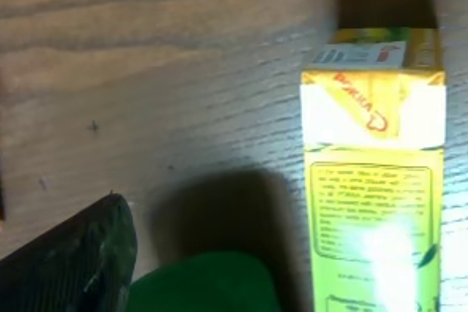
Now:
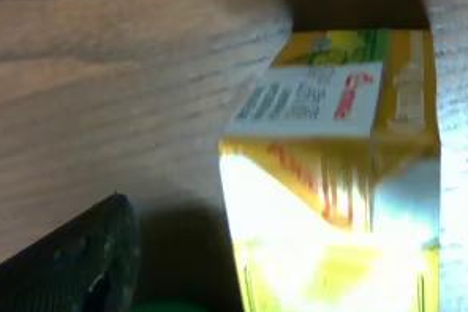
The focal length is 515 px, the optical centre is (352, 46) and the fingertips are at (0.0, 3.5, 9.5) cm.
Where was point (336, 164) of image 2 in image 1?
[377, 90]
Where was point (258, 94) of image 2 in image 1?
[323, 53]
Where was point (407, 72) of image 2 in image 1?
[423, 45]
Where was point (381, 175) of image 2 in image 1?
[406, 97]
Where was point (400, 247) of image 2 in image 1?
[417, 148]
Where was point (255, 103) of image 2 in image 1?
[322, 57]
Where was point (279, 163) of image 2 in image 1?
[340, 89]
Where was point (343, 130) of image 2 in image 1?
[384, 66]
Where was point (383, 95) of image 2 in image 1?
[407, 55]
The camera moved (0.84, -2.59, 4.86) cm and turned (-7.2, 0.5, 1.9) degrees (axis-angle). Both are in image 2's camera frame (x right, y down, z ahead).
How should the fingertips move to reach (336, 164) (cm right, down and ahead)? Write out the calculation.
Same point in image 1: (377, 90)
Lens distortion: small
With the camera's turn undone = (377, 90) rotated by (7.2, -0.5, -1.9) degrees = (373, 24)
Shift in y = 24 - 164 = -140 px
Pixels from centre = 24 - 46 = -22 px
Depth = (focal length * move down - pixels from centre * move ahead) / shift = (515 * (-2.59) - (-22) * 4.86) / (-140) = (-1333.85 - (-106.92)) / (-140) = -1226.93 / (-140) = 8.8 cm
Right of the camera = (x - centre x) * depth / focal length = (336 - 352) * 8.8 / 515 = -0.3 cm
Down from the camera = (y - centre y) * depth / focal length = (164 - 46) * 8.8 / 515 = 2.0 cm
From the fingertips = (right, down, depth) - fingertips = (-0.3, 2.0, 8.8) - (0.0, 3.5, 9.5) = (-0.3, -1.5, -0.7) cm
Between the fingers? maybe
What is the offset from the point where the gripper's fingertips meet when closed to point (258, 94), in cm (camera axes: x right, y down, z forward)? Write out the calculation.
Same point in image 1: (323, 53)
Lens distortion: small
With the camera's turn undone = (323, 53) rotated by (7.2, -0.5, -1.9) degrees = (317, -11)
Shift in y = -11 - 94 = -105 px
Pixels from centre = -11 - 46 = -57 px
Depth = (focal length * move down - pixels from centre * move ahead) / shift = (515 * (-2.59) - (-57) * 4.86) / (-105) = (-1333.85 - (-277.02)) / (-105) = -1056.83 / (-105) = 10.1 cm
Right of the camera = (x - centre x) * depth / focal length = (258 - 352) * 10.1 / 515 = -1.8 cm
Down from the camera = (y - centre y) * depth / focal length = (94 - 46) * 10.1 / 515 = 0.9 cm
From the fingertips = (right, down, depth) - fingertips = (-1.8, 0.9, 10.1) - (0.0, 3.5, 9.5) = (-1.8, -2.6, 0.6) cm
Between the fingers? no
